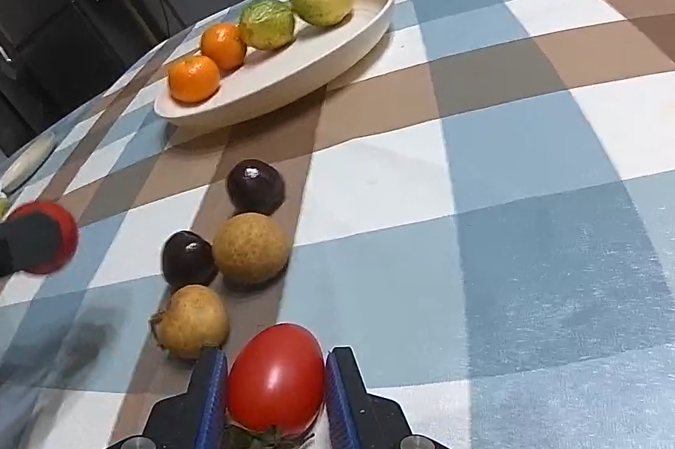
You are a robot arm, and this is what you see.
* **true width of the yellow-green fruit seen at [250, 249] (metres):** 0.027
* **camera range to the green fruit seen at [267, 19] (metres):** 0.321
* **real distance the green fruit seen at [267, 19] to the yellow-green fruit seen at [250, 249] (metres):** 0.240
